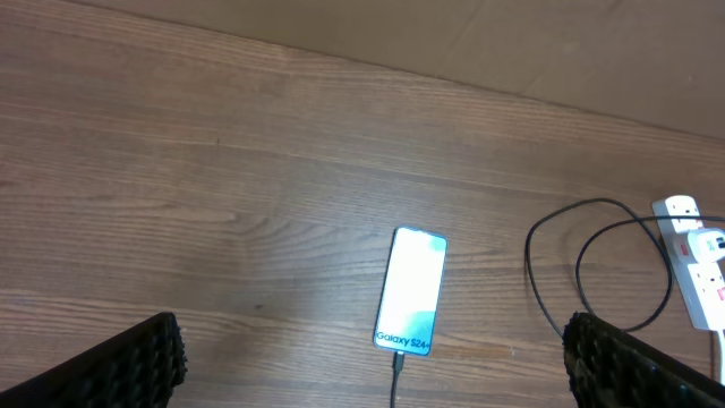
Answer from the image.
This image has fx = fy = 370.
* **grip width for the phone seen at (414,277):** 7.5 centimeters.
* **max dimension of the phone seen at (414,277):** 15.7 centimeters.
